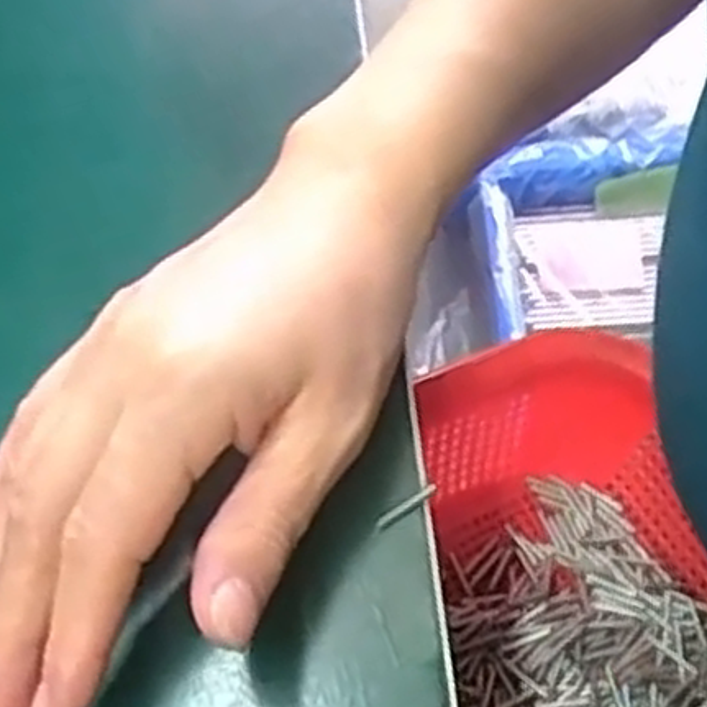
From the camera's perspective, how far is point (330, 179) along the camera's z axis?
30.0cm

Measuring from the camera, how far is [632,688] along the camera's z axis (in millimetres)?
369

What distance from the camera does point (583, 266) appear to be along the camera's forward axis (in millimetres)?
1064

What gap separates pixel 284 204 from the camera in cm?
30.2

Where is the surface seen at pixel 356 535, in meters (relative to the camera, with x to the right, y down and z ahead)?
(0.001, 0.045, 0.296)

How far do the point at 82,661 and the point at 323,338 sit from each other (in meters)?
0.09

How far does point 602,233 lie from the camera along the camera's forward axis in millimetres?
1073

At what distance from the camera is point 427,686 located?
0.28m

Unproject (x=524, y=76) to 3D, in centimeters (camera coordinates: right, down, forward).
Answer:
(5.0, -8.1, 33.0)

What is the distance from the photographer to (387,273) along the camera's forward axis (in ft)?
0.93

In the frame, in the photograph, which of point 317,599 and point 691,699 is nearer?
point 317,599

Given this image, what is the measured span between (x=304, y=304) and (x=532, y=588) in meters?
0.17

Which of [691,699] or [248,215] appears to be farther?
[691,699]

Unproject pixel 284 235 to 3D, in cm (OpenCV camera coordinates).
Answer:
(-1.7, -3.0, 29.0)

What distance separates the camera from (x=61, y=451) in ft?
0.89

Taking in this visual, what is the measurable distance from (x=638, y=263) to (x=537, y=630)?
2.419 feet

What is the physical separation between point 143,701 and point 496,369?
0.480 ft

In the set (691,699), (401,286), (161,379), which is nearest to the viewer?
(161,379)

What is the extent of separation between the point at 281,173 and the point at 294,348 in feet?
0.22

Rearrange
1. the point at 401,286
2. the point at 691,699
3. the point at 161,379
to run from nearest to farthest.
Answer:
1. the point at 161,379
2. the point at 401,286
3. the point at 691,699

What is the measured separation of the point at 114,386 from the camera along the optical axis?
0.27 metres

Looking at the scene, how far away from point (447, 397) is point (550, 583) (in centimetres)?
8.1

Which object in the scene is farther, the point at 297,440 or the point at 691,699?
the point at 691,699
